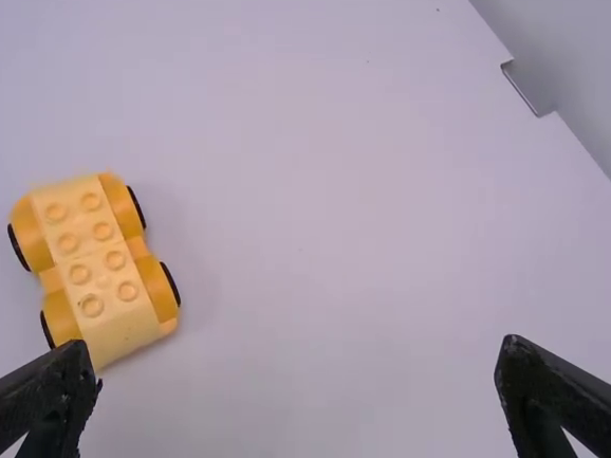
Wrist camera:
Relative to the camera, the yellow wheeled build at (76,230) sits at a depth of 19.0 cm.
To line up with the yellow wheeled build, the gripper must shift left.
